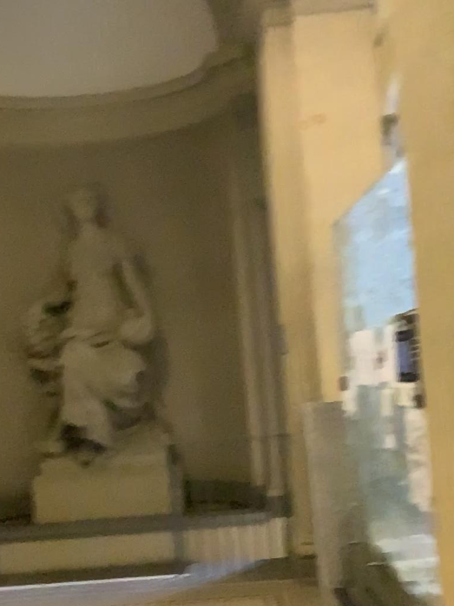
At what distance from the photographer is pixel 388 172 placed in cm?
289

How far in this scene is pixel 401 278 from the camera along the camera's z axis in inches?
115

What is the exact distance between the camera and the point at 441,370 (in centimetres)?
247

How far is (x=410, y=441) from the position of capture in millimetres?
3936

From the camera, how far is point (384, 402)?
4152 millimetres

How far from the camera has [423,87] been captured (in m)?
2.55

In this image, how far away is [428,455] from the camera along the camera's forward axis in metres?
2.52
